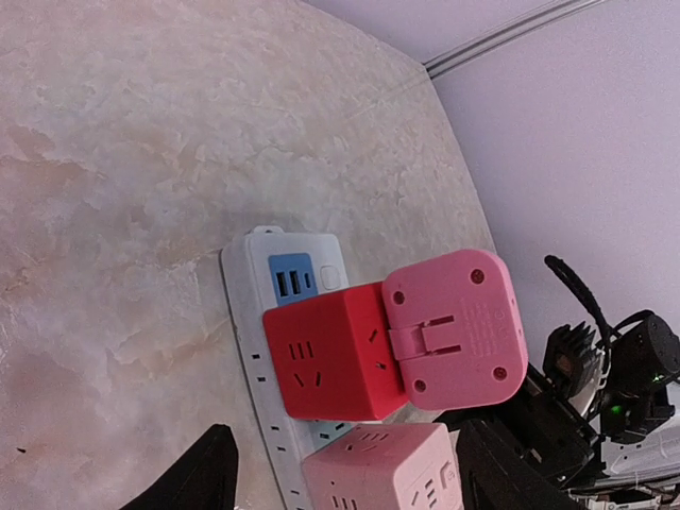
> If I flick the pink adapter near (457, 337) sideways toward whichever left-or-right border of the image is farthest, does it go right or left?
left
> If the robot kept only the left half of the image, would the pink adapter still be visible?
no
